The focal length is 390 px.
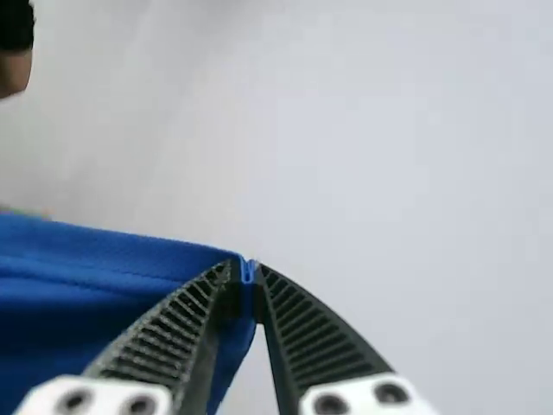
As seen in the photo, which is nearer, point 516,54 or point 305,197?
point 516,54

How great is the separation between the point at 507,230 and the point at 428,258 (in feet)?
0.31

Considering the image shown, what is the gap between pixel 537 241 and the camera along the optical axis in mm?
435

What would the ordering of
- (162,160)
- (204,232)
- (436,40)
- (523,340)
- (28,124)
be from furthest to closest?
1. (28,124)
2. (162,160)
3. (204,232)
4. (436,40)
5. (523,340)

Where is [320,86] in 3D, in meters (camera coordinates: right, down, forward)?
(0.085, -0.200, 0.683)

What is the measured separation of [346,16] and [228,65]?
0.976 feet

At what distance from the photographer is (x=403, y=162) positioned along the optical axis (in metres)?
0.56

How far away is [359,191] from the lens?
0.59m

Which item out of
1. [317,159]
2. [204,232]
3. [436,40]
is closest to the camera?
[436,40]

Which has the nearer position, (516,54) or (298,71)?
(516,54)

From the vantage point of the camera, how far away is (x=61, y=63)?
1.34 metres

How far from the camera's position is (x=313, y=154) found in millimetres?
665

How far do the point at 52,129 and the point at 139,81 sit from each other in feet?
1.60

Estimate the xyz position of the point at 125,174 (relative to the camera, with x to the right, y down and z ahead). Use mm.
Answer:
(-398, -75, 1071)

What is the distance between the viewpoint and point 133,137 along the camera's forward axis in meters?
1.07

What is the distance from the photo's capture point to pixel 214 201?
0.81 m

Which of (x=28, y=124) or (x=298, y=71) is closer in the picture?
(x=298, y=71)

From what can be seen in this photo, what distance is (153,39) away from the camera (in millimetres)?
1076

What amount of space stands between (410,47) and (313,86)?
0.571 feet

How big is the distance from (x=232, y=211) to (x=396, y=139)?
0.34m

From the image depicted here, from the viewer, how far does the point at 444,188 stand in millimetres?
514

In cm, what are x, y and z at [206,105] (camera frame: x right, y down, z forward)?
(-14.7, -21.7, 89.0)

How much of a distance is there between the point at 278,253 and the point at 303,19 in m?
0.44
